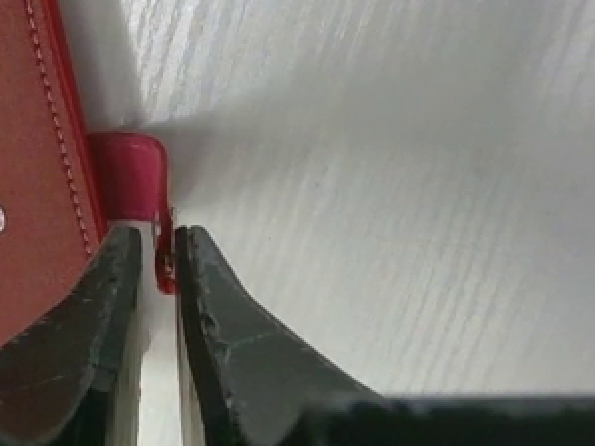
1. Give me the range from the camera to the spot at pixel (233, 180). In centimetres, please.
18.9 centimeters
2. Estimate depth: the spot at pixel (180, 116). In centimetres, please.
18.5 centimeters
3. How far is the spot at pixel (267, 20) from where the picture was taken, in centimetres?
17.2 centimeters
